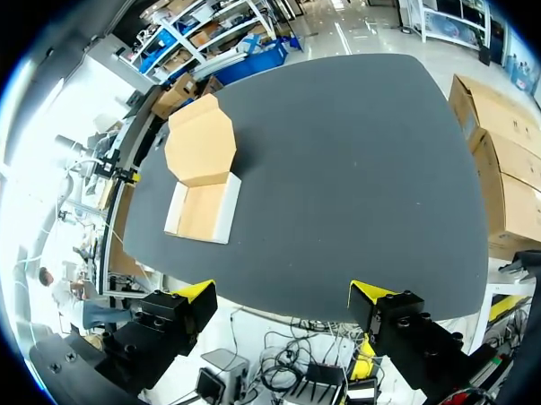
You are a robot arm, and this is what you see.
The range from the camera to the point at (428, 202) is 22 centimeters.
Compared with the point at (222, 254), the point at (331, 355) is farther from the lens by 31 centimeters.
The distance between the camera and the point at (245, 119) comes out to 50 centimeters.
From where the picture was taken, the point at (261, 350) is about 84 centimeters away.
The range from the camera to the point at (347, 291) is 24 centimeters.
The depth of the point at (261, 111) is 48 centimeters.
